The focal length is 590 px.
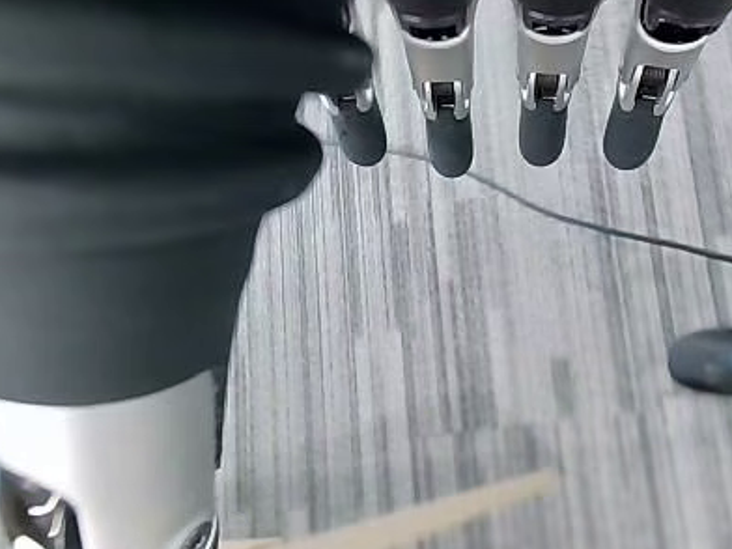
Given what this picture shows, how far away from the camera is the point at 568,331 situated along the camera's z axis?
0.632 metres

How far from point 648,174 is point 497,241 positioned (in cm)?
18.2

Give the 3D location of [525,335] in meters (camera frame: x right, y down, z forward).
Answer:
(0.183, 0.070, 0.655)

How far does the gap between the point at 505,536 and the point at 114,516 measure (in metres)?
0.636

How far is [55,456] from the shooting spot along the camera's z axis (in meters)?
0.067

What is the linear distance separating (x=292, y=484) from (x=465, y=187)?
1.486ft

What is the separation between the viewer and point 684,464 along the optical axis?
0.555m

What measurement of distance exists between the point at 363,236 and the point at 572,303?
0.293m

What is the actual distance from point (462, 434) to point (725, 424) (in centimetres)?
27.7

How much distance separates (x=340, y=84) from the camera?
2.48 inches

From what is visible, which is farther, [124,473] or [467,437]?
[467,437]

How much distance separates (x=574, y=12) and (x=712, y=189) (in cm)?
58.7

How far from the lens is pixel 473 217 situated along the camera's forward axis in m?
0.709

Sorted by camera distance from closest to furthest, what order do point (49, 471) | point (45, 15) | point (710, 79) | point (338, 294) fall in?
point (45, 15)
point (49, 471)
point (710, 79)
point (338, 294)

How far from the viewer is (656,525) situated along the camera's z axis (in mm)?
558

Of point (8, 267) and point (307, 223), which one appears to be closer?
point (8, 267)

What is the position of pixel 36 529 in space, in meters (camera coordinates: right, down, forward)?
(-0.043, 0.034, 0.082)

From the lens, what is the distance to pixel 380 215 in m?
0.783

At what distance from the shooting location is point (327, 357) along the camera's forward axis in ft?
2.603

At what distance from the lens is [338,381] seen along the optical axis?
0.777 meters

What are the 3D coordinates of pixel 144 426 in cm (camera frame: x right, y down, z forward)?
(-2.3, 1.6, 6.4)

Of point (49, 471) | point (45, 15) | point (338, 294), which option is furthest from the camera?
point (338, 294)
